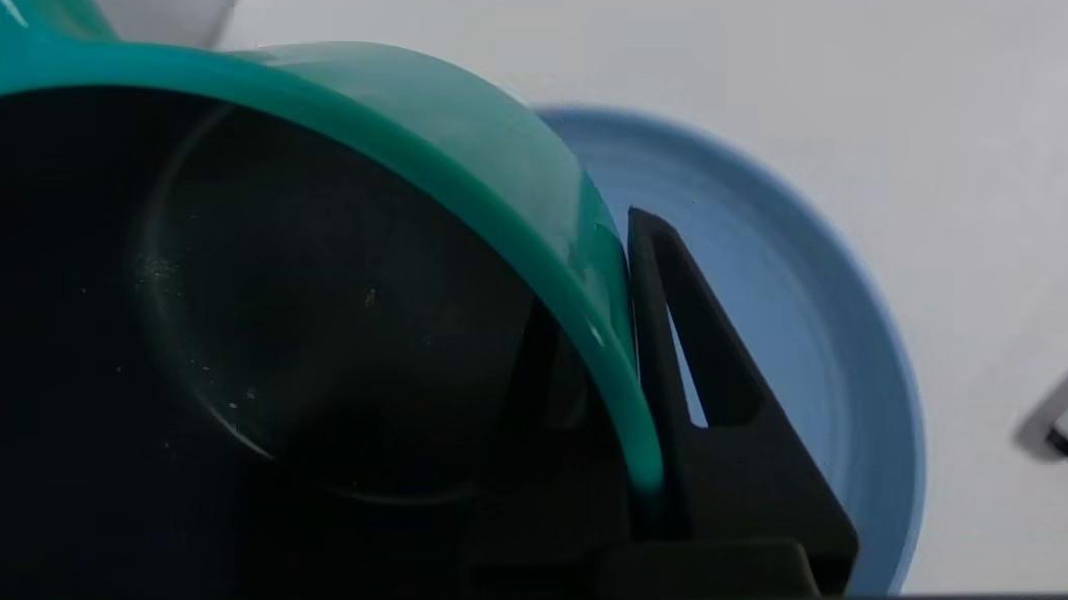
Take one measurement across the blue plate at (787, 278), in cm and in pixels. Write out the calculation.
True size ≈ 13.6 cm
Edges: (654, 120), (918, 529)
Size in the image = √((918 - 654)² + (529 - 120)²) = 487 px
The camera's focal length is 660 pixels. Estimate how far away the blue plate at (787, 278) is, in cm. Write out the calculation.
Distance = focal length × true size / size in the image = 660 × 13.6 / 487 = 18.4 cm
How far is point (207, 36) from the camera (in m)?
0.273
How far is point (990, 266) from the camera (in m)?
0.190
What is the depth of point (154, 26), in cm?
25.2
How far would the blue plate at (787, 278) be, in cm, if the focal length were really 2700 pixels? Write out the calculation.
Distance = focal length × true size / size in the image = 2700 × 13.6 / 487 = 75.4 cm
